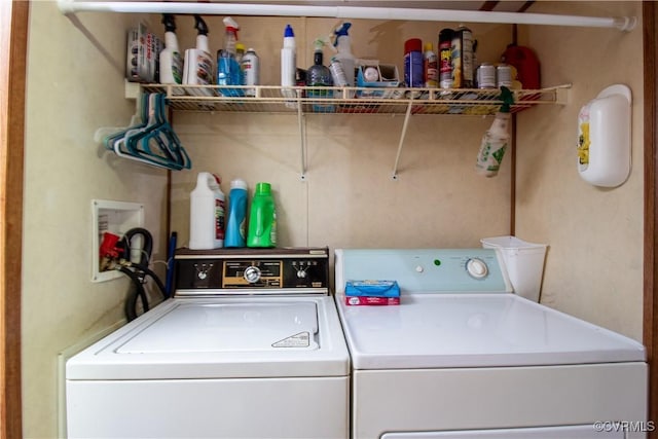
For the spot at pixel column 630, row 154 and the laundry detergent jug near column 207, row 214, which is farther from the camera?
Answer: the laundry detergent jug near column 207, row 214
For the spot at pixel column 56, row 231 and the spray bottle near column 496, row 139, which is farther from the camera?
Answer: the spray bottle near column 496, row 139
Camera distance of the green bottle near column 262, row 218 in cm?
Answer: ~135 cm
If I drew a straight line from the laundry detergent jug near column 207, row 214 to the spray bottle near column 496, row 139, how long would it be in cm?
Answer: ~103 cm
From the camera, how far is the spot at pixel column 483, row 191 in cm?
Answer: ~147 cm
Taking 300 cm as the threshold, is the spot at pixel column 407, row 168 beyond it from the camera? (Y/N)
Answer: N
